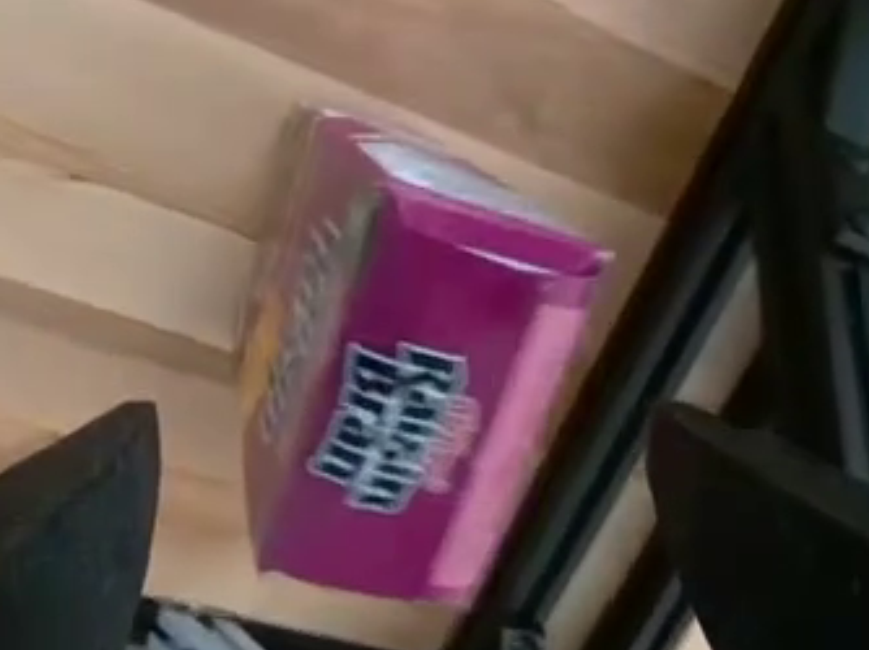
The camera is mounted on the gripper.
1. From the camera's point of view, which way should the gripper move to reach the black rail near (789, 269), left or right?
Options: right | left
right
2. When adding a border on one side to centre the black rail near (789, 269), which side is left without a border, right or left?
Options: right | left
left
